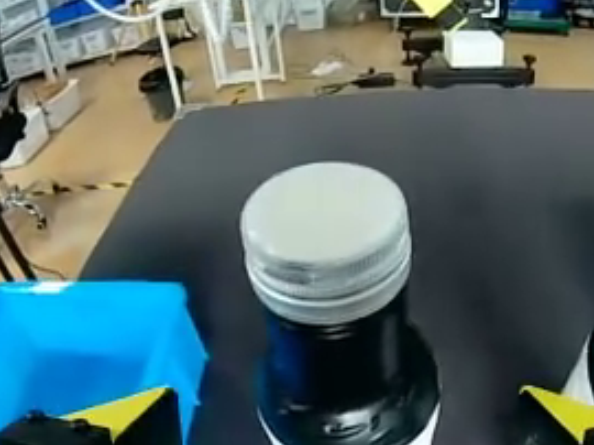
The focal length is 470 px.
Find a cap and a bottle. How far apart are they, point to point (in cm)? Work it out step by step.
Cap: pixel (328, 245), depth: about 9.7 cm
Bottle: pixel (346, 377), depth: about 11.6 cm
Difference in the image plane: about 3.5 cm
Depth difference = 11.6 - 9.7 = 1.9 cm
Straight-line distance = sqrt(difference in the image plane^2 + depth difference^2) = sqrt(3.5^2 + 1.9^2) = 4.0 cm
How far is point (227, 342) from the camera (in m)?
0.319
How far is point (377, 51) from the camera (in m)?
3.067
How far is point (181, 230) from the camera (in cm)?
42.3
